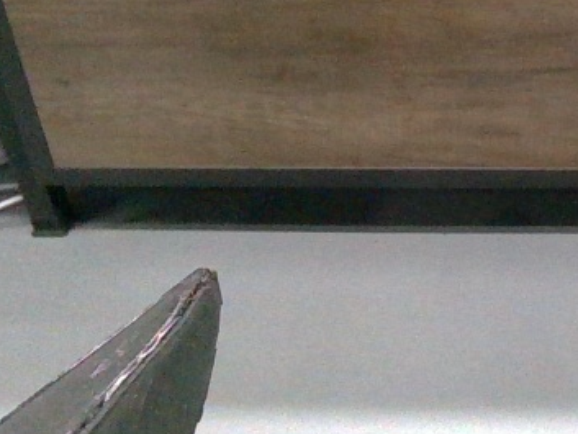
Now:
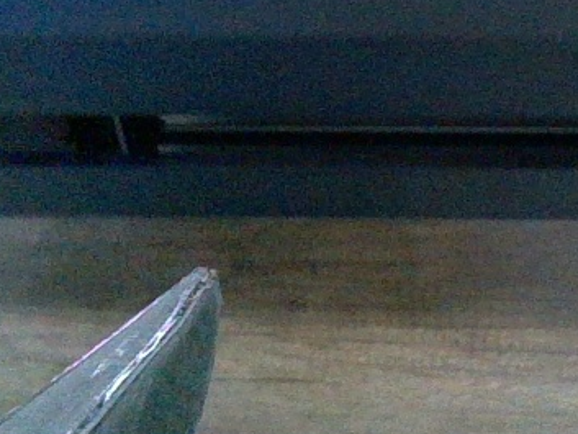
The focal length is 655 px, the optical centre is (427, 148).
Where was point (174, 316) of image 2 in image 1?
on the gripper
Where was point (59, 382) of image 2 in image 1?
on the gripper
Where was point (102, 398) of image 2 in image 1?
on the gripper
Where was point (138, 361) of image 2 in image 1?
on the gripper
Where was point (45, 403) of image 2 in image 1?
on the gripper
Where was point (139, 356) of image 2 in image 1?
on the gripper
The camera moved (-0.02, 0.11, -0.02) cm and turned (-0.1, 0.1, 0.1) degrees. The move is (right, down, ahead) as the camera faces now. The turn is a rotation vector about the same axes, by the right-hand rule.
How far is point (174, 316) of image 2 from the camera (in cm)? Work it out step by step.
Match in image 1: it moves with the camera, so can't triangulate
Depth by eye ≈ 8.6 cm
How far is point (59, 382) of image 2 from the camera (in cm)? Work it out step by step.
Match in image 1: it moves with the camera, so can't triangulate
Depth by eye ≈ 7.4 cm
